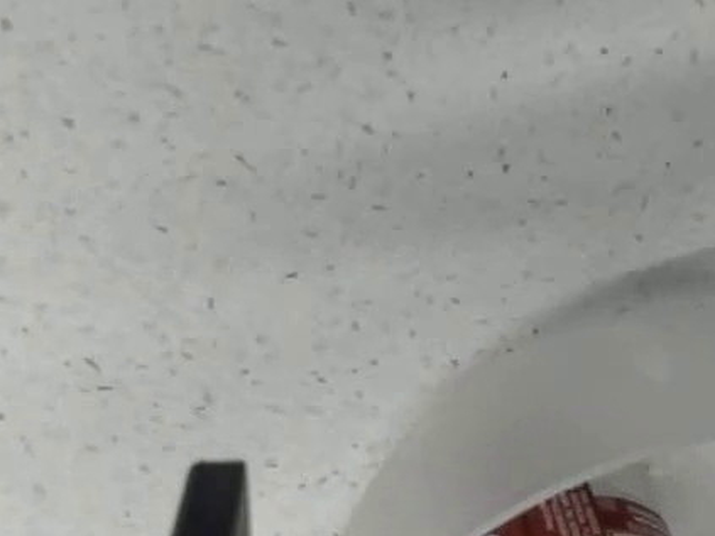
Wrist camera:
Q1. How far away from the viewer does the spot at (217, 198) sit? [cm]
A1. 29.4

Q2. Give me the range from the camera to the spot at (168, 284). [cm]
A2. 30.6

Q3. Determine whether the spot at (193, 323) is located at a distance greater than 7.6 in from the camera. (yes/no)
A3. Yes

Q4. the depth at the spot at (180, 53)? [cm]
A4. 27.2

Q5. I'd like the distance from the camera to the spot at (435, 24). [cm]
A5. 27.6

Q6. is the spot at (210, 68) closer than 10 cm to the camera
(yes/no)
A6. No

